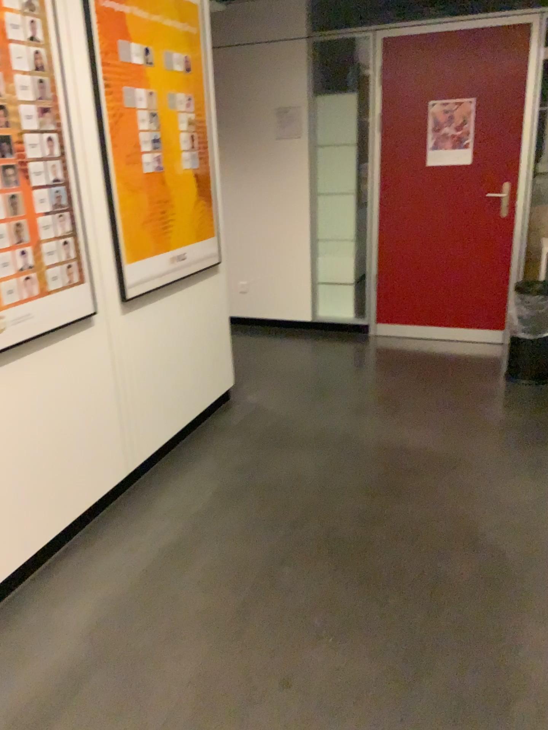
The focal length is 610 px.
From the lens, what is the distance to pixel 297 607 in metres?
2.00

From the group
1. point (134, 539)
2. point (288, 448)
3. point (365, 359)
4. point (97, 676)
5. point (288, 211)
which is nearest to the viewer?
point (97, 676)

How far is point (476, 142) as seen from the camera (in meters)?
4.14

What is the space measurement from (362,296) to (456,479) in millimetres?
2340

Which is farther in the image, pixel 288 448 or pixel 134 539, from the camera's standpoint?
pixel 288 448

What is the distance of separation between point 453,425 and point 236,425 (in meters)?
1.17

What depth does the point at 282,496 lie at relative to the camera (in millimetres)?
2658

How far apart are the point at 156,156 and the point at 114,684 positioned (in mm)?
2051

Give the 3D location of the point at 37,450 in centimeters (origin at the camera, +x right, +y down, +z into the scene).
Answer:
(-84, 33, 216)

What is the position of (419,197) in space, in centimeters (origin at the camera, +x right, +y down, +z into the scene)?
(106, -115, 440)

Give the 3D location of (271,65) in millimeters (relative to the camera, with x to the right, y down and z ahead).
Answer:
(-12, -2142, 4484)

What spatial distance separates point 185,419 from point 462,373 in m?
1.86

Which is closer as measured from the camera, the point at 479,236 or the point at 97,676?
the point at 97,676

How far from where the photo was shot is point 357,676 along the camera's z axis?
1731 mm

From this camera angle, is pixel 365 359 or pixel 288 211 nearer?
pixel 365 359

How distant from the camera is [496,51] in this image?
394cm

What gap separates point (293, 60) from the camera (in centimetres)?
441

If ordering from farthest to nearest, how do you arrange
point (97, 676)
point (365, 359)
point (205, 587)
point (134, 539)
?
point (365, 359) > point (134, 539) > point (205, 587) > point (97, 676)

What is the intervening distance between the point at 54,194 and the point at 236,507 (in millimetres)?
1425

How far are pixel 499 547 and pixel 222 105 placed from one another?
383 centimetres

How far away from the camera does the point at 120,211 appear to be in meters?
2.50

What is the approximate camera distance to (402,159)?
436 cm

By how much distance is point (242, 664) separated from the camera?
5.86 ft
